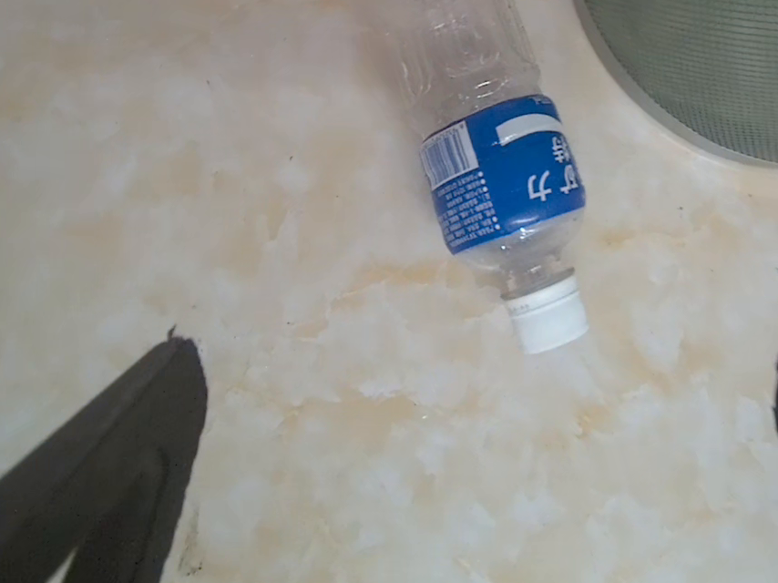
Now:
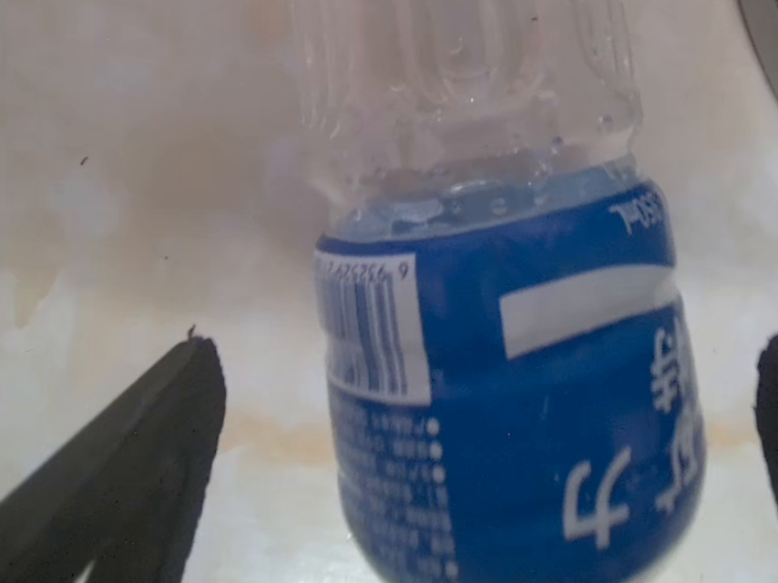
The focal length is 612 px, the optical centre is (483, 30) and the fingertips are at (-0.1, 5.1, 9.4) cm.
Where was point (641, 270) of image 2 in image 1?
[543, 116]
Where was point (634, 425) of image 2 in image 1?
[549, 163]
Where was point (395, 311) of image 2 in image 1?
[460, 142]
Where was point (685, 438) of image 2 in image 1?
[570, 175]
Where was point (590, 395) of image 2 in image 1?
[531, 152]
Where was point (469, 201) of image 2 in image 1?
[479, 102]
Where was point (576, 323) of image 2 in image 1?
[523, 132]
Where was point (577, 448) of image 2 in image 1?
[530, 170]
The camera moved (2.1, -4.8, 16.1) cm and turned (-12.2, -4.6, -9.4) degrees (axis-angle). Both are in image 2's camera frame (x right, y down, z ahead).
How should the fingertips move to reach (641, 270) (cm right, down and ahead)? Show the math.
Same point in image 1: (543, 116)
Lens distortion: small
With the camera's turn undone = (543, 116) rotated by (12.2, 4.6, 9.4) degrees = (588, -2)
Parallax in y = -2 - 270 = -272 px
Pixels from centre = -2 - 30 = -32 px
Depth = (focal length * move down - pixels from centre * move ahead) / parallax = (612 * (-4.8) - (-32) * 16.1) / (-272) = (-2937.6 - (-515.2)) / (-272) = -2422.4 / (-272) = 8.9 cm
Right of the camera ~ 2.3 cm
Down from the camera ~ 3.3 cm
Offset = (right, down, depth) - fingertips = (2.3, 3.3, 8.9) - (-0.1, 5.1, 9.4) = (2.4, -1.8, -0.5) cm
If I closed now, would that point be between the fingertips? no
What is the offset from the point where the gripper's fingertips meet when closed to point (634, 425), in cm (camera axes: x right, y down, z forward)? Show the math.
Same point in image 1: (549, 163)
Lens distortion: small
With the camera's turn undone = (549, 163) rotated by (12.2, 4.6, 9.4) degrees = (585, 45)
Parallax in y = 45 - 425 = -380 px
Pixels from centre = 45 - 30 = 15 px
Depth = (focal length * move down - pixels from centre * move ahead) / parallax = (612 * (-4.8) - 15 * 16.1) / (-380) = (-2937.6 - 241.5) / (-380) = -3179.1 / (-380) = 8.4 cm
Right of the camera ~ 2.1 cm
Down from the camera ~ 5.1 cm
Offset = (right, down, depth) - fingertips = (2.1, 5.1, 8.4) - (-0.1, 5.1, 9.4) = (2.2, 0.0, -1.0) cm
If I closed now, would that point be between the fingertips? maybe
